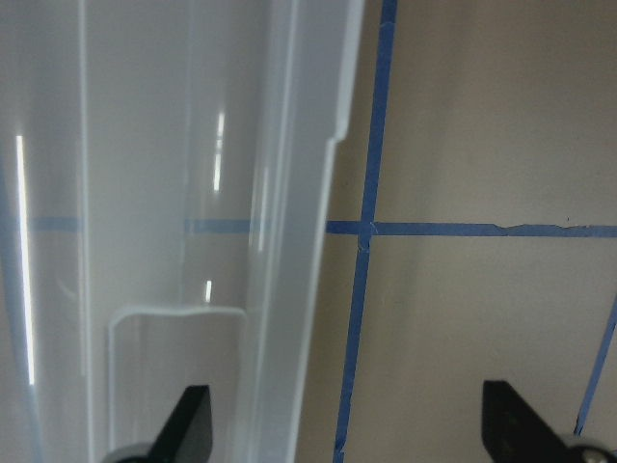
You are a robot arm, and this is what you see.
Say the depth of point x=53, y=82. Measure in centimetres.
Depth: 26.1 centimetres.
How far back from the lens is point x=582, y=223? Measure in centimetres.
About 35.9 centimetres from the camera.
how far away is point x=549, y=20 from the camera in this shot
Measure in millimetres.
That's 302 millimetres.
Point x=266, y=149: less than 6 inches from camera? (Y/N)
N
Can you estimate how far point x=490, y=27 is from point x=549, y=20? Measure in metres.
I'd say 0.044 metres.
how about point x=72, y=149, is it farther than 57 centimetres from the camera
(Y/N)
N
